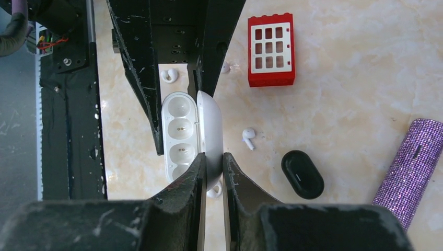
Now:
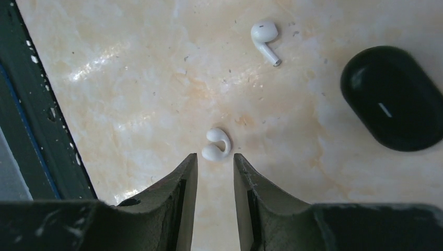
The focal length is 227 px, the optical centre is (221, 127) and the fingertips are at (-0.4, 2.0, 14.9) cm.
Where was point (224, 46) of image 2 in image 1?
[227, 136]
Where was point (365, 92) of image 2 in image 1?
[291, 168]
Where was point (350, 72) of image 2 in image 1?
[285, 159]
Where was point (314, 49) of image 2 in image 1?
[270, 146]
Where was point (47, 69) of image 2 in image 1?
[104, 124]
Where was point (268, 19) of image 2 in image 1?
[251, 128]
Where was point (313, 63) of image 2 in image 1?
[269, 152]
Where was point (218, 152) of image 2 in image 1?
[214, 193]
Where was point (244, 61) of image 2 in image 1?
[236, 145]
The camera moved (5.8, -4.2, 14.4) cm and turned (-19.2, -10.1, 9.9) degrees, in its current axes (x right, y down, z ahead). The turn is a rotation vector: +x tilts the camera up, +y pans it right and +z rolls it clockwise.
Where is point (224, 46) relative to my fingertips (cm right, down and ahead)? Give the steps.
In image 1: (227, 136)
Lens distortion: small
Without the rotation = (227, 136) rotated by (19.2, 10.1, -9.9) degrees = (264, 52)
Shift in x = 264 - 224 = 40 px
Pixels from centre = 264 - 221 = 43 px
Depth = (focal length * move right - pixels from centre * move ahead) / shift = (227 * 5.8 - 43 * 14.4) / 40 = (1316.6 - 619.2) / 40 = 697.4 / 40 = 17.4 cm
Right of the camera = (x - centre x) * depth / focal length = (224 - 221) * 17.4 / 227 = 0.2 cm
Down from the camera = (y - centre y) * depth / focal length = (46 - 127) * 17.4 / 227 = -6.2 cm
Offset = (right, down, depth) - fingertips = (0.2, -6.2, 17.4) - (-0.4, 2.0, 14.9) = (0.6, -8.2, 2.5) cm
Is that point where the fingertips would close? no
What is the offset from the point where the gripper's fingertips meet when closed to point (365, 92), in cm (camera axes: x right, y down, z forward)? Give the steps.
In image 1: (291, 168)
Lens distortion: small
Without the rotation = (291, 168) rotated by (19.2, 10.1, -9.9) degrees = (338, 74)
Shift in x = 338 - 365 = -27 px
Pixels from centre = 338 - 221 = 117 px
Depth = (focal length * move right - pixels from centre * move ahead) / shift = (227 * 5.8 - 117 * 14.4) / (-27) = (1316.6 - 1684.8) / (-27) = -368.2 / (-27) = 13.6 cm
Right of the camera ≈ 8.8 cm
Down from the camera ≈ -2.0 cm
Offset = (right, down, depth) - fingertips = (8.8, -2.0, 13.6) - (-0.4, 2.0, 14.9) = (9.2, -4.0, -1.3) cm
Is that point where the fingertips would close? no
